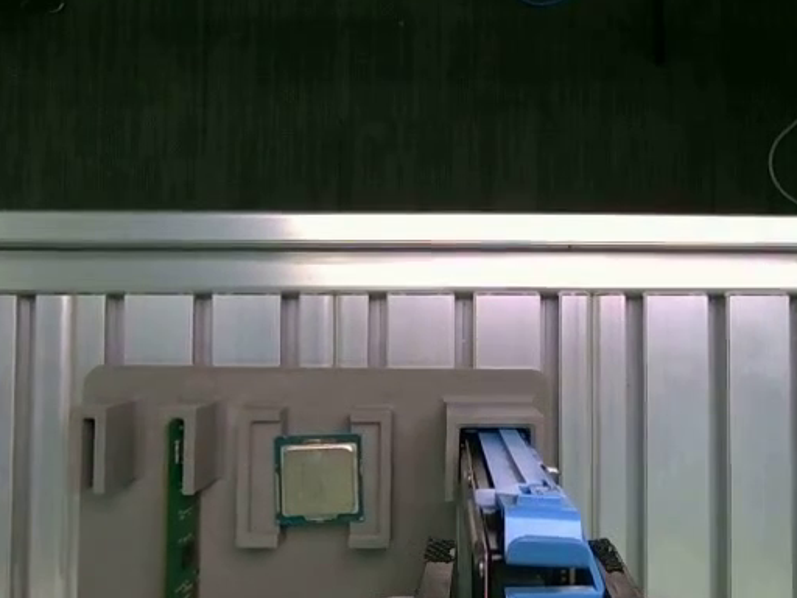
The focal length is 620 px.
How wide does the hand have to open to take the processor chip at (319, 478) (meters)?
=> 0.04 meters
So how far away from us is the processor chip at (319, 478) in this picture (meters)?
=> 0.26 meters
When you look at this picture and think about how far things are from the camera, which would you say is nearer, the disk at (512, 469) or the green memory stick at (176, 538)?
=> The disk
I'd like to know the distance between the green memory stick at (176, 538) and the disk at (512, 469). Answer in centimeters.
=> 16 centimeters
